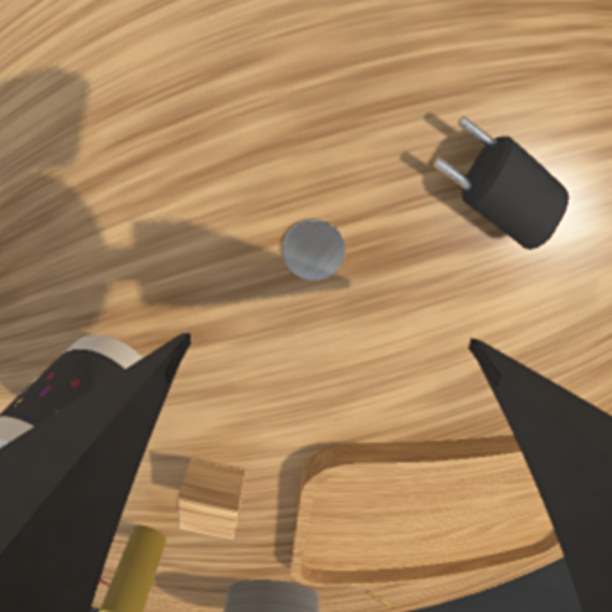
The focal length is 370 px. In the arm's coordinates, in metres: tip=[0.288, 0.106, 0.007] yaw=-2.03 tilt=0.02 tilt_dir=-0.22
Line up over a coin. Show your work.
Coin: at (314, 249)
Going straight down, the gripper lands at: (327, 290)
Gap right in the image: about -0.006 m
Gap up in the image: about 0.018 m
Image right, in the arm's axes = (cos(yaw), sin(yaw)) = (cos(-2.03), sin(-2.03)) = (-0.443, -0.896)
Image up, in the arm's axes = (-sin(yaw), cos(yaw)) = (0.896, -0.443)
Move = gap right * image right + gap up * image up = -0.006 * (-0.443, -0.896) + 0.018 * (0.896, -0.443) = (0.019, -0.003) m
Goal = tip + move = (0.288, 0.106) + (0.019, -0.003) = (0.307, 0.103) m
Distance to move = sqrt(0.019^2 + (-0.003)^2) = 0.019 m
Already lined up (within 0.02 m)? 0.019 < 0.02, so yes
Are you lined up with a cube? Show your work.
Cube: at (211, 499)
Going straight down, the gripper lands at: (327, 290)
Gap right in the image: about -0.052 m
Gap up in the image: about -0.108 m
Image right, in the arm's axes = (cos(yaw), sin(yaw)) = (cos(-2.03), sin(-2.03)) = (-0.443, -0.896)
Image up, in the arm's axes = (-sin(yaw), cos(yaw)) = (0.896, -0.443)
Move = gap right * image right + gap up * image up = -0.052 * (-0.443, -0.896) + (-0.108) * (0.896, -0.443) = (-0.074, 0.094) m
Goal = tip + move = (0.288, 0.106) + (-0.074, 0.094) = (0.214, 0.200) m
Distance to move = sqrt((-0.074)^2 + 0.094^2) = 0.120 m
Lined up (within 0.02 m)? 0.120 >= 0.02, so no
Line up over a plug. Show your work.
Plug: at (510, 189)
Going straight down, the gripper lands at: (327, 290)
Gap right in the image: about 0.064 m
Gap up in the image: about 0.048 m
Image right, in the arm's axes = (cos(yaw), sin(yaw)) = (cos(-2.03), sin(-2.03)) = (-0.443, -0.896)
Image up, in the arm's axes = (-sin(yaw), cos(yaw)) = (0.896, -0.443)
Move = gap right * image right + gap up * image up = 0.064 * (-0.443, -0.896) + 0.048 * (0.896, -0.443) = (0.015, -0.079) m
Goal = tip + move = (0.288, 0.106) + (0.015, -0.079) = (0.303, 0.027) m
Distance to move = sqrt(0.015^2 + (-0.079)^2) = 0.080 m
Already lined up (within 0.02 m)? 0.080 >= 0.02, so no
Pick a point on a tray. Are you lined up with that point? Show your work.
Tray: at (416, 512)
Going straight down, the gripper lands at: (327, 290)
Gap right in the image: about 0.068 m
Gap up in the image: about -0.151 m
Image right, in the arm's axes = (cos(yaw), sin(yaw)) = (cos(-2.03), sin(-2.03)) = (-0.443, -0.896)
Image up, in the arm's axes = (-sin(yaw), cos(yaw)) = (0.896, -0.443)
Move = gap right * image right + gap up * image up = 0.068 * (-0.443, -0.896) + (-0.151) * (0.896, -0.443) = (-0.165, 0.006) m
Goal = tip + move = (0.288, 0.106) + (-0.165, 0.006) = (0.123, 0.112) m
Distance to move = sqrt((-0.165)^2 + 0.006^2) = 0.165 m
Lined up (within 0.02 m)? 0.165 >= 0.02, so no
